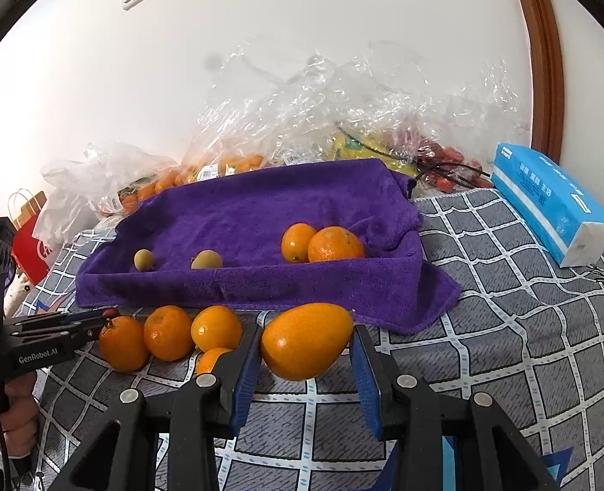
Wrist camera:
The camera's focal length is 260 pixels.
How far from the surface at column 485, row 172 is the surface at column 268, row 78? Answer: Approximately 35.2 cm.
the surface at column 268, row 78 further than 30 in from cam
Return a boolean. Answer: False
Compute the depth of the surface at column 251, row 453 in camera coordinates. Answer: Roughly 10.3 cm.
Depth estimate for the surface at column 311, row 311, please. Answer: It's roughly 11.2 cm from the lens.
